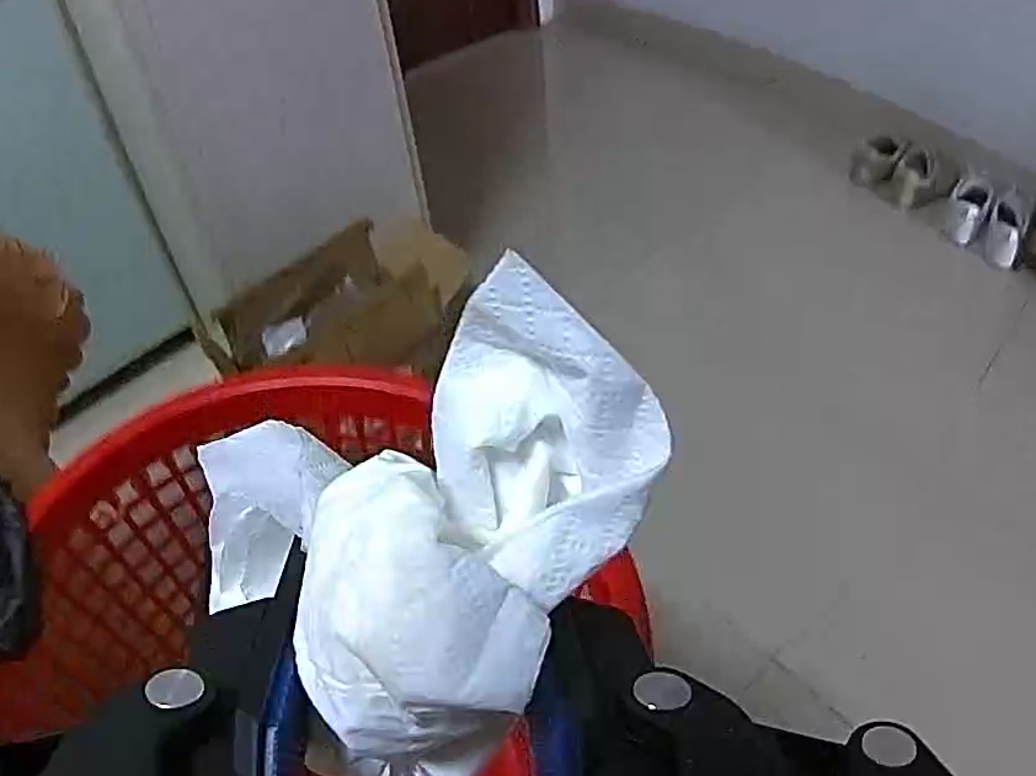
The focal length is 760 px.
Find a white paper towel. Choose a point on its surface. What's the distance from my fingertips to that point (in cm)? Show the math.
Where the fingertips would meet: pixel (426, 574), depth ≈ 12.9 cm
White paper towel: pixel (436, 581), depth ≈ 7.6 cm
Ahead = object depth − fingertip depth = 7.6 − 12.9 = -5.3 cm
Right of the fingertips ≈ 0.1 cm
Down from the fingertips ≈ -1.4 cm
Straight-line distance = √(ahead² + right² + down²) = √((-5.3)² + 0.1² + (-1.4)²) = 5.5 cm
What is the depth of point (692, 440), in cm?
99.4
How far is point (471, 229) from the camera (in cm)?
140.9
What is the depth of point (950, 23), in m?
1.149
